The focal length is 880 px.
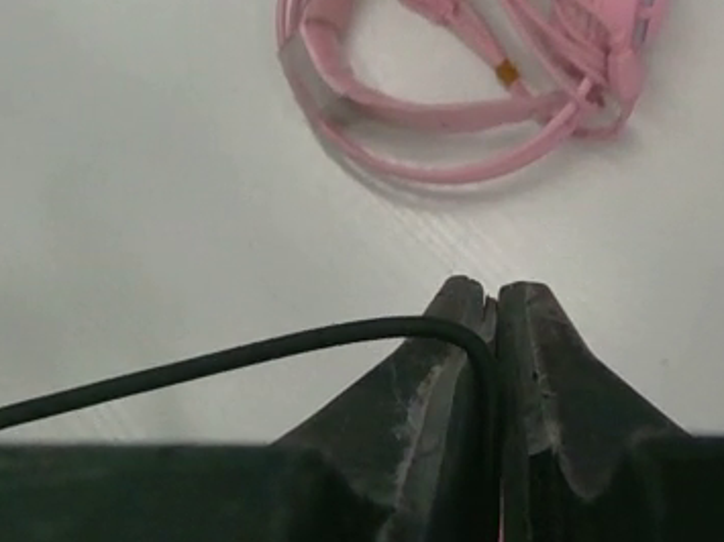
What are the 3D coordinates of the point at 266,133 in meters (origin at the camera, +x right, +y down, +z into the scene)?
(-0.048, -0.073, 0.473)

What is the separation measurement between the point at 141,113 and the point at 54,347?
0.126 m

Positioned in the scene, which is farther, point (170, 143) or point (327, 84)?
point (170, 143)

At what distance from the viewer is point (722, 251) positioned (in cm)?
43.2

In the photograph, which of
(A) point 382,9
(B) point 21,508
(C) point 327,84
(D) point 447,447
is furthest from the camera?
(A) point 382,9

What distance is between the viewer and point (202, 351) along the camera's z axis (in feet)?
1.515

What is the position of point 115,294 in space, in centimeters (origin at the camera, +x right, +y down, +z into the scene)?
(-12.1, 1.0, 47.2)

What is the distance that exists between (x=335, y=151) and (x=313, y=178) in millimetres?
18

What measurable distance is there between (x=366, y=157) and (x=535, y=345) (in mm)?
342

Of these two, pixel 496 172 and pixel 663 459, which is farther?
pixel 496 172

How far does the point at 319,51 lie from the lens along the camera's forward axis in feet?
1.418

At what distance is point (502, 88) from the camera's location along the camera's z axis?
1.504 ft

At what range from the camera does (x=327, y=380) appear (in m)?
0.452

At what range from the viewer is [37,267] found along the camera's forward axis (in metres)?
0.479

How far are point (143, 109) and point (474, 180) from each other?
0.598 ft

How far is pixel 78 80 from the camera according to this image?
492mm

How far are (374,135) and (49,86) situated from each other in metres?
0.177

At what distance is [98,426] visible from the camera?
464 mm

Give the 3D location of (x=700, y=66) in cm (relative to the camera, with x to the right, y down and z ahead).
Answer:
(18.3, -11.0, 44.6)

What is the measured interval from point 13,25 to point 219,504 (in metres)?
0.518

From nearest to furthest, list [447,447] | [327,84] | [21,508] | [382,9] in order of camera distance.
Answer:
[21,508]
[447,447]
[327,84]
[382,9]

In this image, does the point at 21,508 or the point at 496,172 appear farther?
the point at 496,172

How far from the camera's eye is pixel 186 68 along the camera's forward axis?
48.5cm
